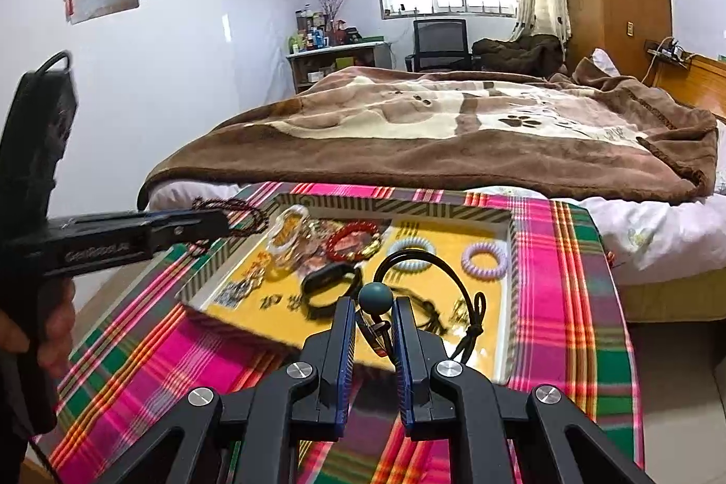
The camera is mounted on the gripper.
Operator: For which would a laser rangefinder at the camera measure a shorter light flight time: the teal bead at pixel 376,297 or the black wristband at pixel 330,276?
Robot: The teal bead
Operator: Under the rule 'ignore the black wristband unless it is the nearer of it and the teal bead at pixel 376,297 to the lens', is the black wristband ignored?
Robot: Yes
